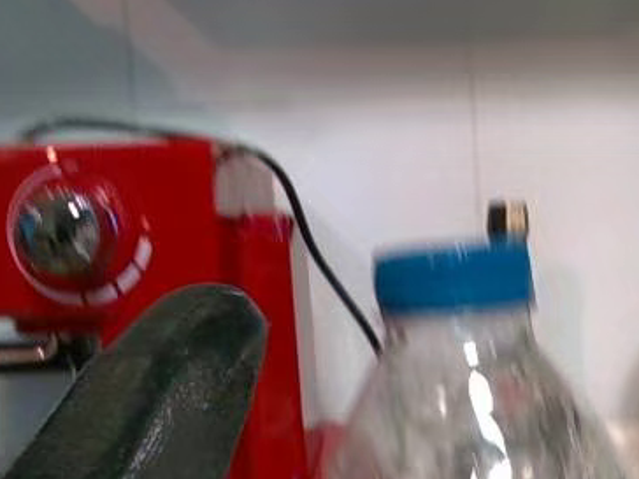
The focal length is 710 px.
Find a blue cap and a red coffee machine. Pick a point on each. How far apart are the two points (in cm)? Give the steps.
Blue cap: pixel (483, 274), depth ≈ 12.9 cm
Red coffee machine: pixel (58, 239), depth ≈ 36.6 cm
Gap across the image ≈ 20.2 cm
Depth gap = 36.6 − 12.9 = 23.7 cm
Straight-line distance = √(gap across the image² + depth gap²) = √(20.2² + 23.7²) = 31.1 cm
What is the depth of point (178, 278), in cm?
38.1
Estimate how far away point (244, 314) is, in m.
0.10
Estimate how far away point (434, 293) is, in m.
0.13
